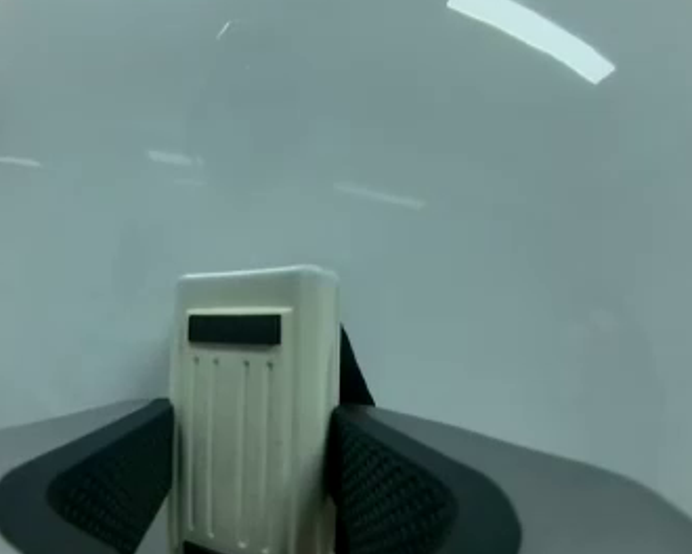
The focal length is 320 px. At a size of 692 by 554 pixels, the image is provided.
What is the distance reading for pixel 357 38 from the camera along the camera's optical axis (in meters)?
0.18

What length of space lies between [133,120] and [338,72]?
136 mm

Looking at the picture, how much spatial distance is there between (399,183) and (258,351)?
115 mm

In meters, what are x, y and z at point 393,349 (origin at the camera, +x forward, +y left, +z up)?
(0.150, -0.022, -0.033)

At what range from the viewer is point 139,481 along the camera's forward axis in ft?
0.23

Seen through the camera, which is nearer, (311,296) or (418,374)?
(311,296)

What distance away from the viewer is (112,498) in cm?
5.5

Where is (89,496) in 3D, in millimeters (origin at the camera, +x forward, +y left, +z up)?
(47, 50, -50)

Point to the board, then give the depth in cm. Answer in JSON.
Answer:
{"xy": [418, 139], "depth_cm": 17.1}

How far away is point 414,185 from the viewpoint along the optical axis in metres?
0.17

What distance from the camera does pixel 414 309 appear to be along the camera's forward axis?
154 mm

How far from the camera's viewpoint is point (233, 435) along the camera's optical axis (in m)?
0.09

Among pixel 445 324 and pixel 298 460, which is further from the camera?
pixel 445 324

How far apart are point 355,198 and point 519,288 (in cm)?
9.6

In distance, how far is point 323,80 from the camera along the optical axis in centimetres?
17.4

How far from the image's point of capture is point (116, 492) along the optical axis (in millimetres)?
57

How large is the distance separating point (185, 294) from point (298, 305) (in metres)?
0.04

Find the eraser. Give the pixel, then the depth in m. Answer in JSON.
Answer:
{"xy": [256, 431], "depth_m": 0.087}
